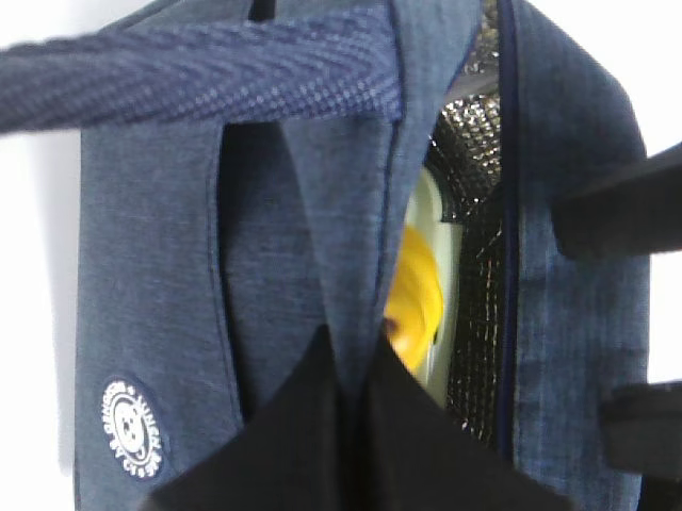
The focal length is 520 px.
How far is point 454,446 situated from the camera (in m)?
0.072

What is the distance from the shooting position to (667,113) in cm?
47.9

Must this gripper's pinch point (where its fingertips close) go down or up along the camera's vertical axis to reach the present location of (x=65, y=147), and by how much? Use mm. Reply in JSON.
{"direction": "up", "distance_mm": 76}

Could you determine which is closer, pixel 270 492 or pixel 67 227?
pixel 270 492

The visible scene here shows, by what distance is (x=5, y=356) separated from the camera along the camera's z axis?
24.6cm

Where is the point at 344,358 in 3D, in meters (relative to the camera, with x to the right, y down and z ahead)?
(0.001, 0.024, 0.106)

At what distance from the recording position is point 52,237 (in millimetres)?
254

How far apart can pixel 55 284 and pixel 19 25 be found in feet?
0.403

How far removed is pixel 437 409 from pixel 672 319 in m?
0.505

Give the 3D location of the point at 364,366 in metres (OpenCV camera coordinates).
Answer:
(0.004, 0.024, 0.097)

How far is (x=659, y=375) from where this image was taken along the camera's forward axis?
485 millimetres

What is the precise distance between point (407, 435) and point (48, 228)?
0.235 metres

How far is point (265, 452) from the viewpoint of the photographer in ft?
0.223

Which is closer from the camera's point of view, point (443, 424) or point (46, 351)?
point (443, 424)

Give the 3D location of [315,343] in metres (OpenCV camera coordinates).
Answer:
(-0.005, 0.021, 0.106)

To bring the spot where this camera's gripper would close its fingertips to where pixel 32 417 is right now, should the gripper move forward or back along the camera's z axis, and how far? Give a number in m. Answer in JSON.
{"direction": "forward", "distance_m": 0.132}

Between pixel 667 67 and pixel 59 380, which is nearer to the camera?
pixel 59 380

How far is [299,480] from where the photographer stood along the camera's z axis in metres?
0.061

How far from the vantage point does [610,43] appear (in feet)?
1.445

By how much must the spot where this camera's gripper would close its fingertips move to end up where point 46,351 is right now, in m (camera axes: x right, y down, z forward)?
(-0.144, 0.023, 0.134)

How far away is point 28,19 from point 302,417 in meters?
0.255

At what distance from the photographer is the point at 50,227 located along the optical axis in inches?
9.99

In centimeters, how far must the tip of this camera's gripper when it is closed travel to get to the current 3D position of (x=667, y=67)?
49.8

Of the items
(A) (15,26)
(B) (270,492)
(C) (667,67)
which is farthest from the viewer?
(C) (667,67)

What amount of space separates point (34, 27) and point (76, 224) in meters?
0.094

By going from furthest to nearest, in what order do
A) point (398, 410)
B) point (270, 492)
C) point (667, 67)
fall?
point (667, 67) → point (398, 410) → point (270, 492)
